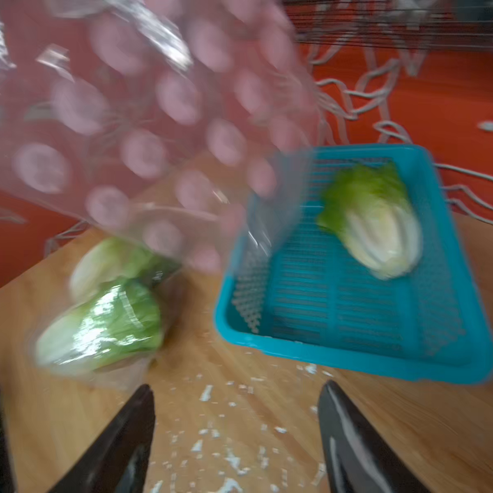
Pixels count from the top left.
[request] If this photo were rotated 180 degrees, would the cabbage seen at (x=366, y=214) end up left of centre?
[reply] yes
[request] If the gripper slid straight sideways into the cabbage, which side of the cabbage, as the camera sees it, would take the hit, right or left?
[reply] left
